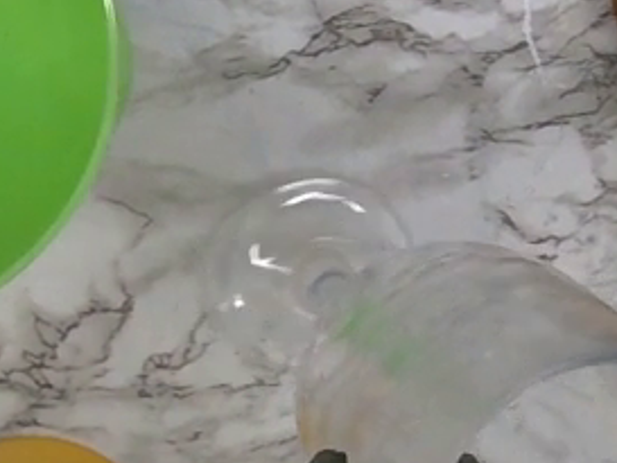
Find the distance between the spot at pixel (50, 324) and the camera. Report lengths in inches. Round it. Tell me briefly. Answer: The depth of the spot at pixel (50, 324) is 12 in.
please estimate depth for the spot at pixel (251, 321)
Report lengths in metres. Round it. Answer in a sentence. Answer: The spot at pixel (251, 321) appears at a camera distance of 0.31 m.
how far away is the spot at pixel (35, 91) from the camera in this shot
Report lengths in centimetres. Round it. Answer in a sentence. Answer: The camera sees the spot at pixel (35, 91) at a depth of 21 cm.
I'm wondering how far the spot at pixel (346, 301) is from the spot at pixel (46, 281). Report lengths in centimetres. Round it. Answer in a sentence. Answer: In the real scene, the spot at pixel (46, 281) and the spot at pixel (346, 301) are separated by 10 cm, point to point.
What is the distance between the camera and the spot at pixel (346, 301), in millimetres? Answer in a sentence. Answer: From the viewpoint of this photo, the spot at pixel (346, 301) is 308 mm away.
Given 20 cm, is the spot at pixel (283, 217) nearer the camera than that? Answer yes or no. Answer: No
